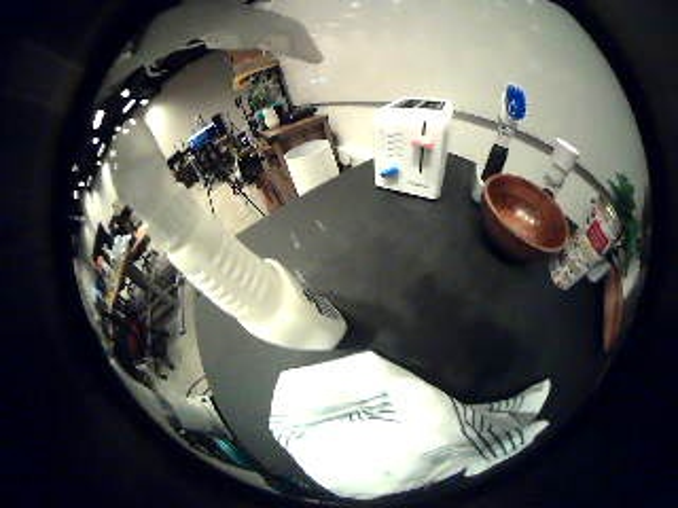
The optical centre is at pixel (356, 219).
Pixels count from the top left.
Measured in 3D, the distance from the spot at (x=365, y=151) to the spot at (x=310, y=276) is thirty-four inches.
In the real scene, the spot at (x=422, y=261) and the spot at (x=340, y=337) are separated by seven inches, point to point.
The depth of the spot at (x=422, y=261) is ten inches.
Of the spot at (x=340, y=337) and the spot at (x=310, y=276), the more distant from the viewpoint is the spot at (x=310, y=276).
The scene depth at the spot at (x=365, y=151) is thirty-seven inches.
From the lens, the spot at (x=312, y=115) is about thirty-nine inches away.
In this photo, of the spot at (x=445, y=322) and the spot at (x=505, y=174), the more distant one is the spot at (x=505, y=174).
